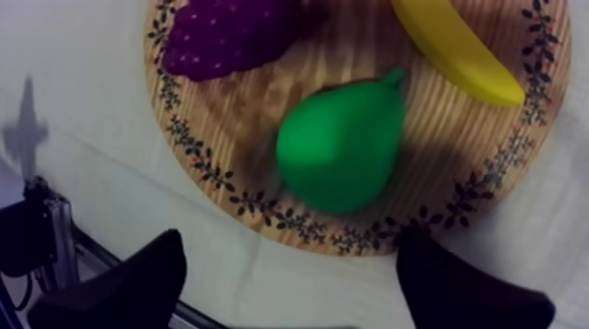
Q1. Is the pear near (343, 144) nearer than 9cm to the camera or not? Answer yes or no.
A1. No.

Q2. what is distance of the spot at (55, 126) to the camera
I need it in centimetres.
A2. Around 33.8cm.

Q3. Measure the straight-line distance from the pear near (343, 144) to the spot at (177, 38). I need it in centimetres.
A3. Around 12.8cm.

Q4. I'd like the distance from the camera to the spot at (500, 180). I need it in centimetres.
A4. Around 17.9cm.

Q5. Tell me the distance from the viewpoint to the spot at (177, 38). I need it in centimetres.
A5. Around 19.8cm.

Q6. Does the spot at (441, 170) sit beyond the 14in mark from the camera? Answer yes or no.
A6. No.

